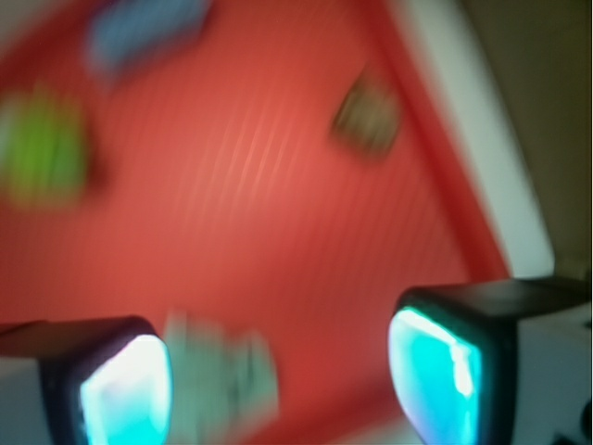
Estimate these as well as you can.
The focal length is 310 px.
Let me know the depth of the spot at (441, 280). In cm, please. Use a full sentence.
The range from the camera to the spot at (441, 280) is 19cm.
Please report the distance between the lens and the spot at (296, 119). In cm, please. Use a full sentence.
Looking through the camera, the spot at (296, 119) is about 18cm away.
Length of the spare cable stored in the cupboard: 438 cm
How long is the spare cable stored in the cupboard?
438 cm
What's the range from the camera to the spot at (366, 116) in cm? Use a full sentence.
The camera is separated from the spot at (366, 116) by 17cm.
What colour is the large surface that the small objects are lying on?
Red
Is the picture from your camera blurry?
Yes, the picture is blurry.
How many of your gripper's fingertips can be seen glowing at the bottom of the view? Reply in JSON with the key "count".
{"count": 2}
